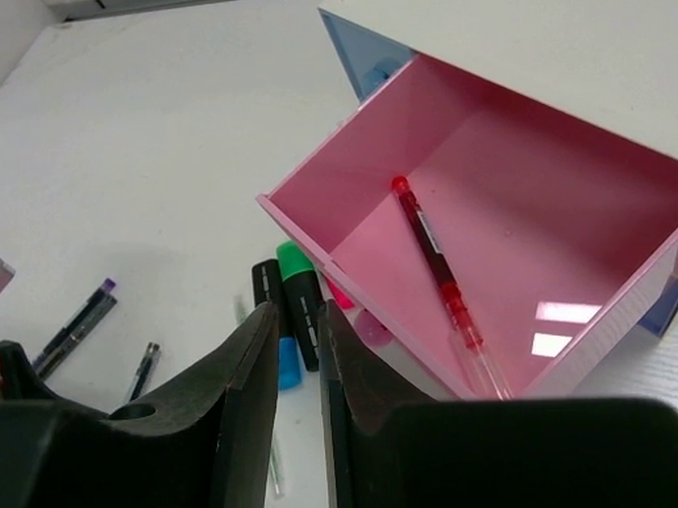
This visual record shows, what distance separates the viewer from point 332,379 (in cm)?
8.9

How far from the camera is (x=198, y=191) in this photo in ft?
1.626

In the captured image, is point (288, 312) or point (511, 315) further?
point (288, 312)

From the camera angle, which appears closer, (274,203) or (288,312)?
(274,203)

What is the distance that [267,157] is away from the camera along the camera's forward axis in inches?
19.17

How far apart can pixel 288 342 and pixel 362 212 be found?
4.72 inches

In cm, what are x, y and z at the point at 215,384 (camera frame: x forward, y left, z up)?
(8.6, 2.1, -2.2)

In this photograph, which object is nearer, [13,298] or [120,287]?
[120,287]

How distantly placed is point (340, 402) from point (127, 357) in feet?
1.306

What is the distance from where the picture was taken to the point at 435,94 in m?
0.283

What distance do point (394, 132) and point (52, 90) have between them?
615mm

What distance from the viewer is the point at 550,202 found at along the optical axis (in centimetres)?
27.2

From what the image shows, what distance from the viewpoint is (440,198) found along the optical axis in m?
0.297

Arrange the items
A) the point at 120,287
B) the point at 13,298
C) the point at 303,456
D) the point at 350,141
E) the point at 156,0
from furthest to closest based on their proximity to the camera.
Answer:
the point at 156,0, the point at 13,298, the point at 120,287, the point at 303,456, the point at 350,141

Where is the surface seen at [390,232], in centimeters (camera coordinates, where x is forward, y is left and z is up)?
(30.0, -2.9, 1.3)

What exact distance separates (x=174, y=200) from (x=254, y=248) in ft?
0.389

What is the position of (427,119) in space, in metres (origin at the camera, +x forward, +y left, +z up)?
(0.291, -0.049, 0.075)

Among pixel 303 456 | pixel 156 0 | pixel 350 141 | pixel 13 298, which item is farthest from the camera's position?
pixel 156 0

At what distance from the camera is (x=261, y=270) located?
409 millimetres

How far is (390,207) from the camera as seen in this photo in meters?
0.307

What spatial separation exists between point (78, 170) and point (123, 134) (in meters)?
0.065

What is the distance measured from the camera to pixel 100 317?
45.7cm

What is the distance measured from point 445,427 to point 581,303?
0.774 ft
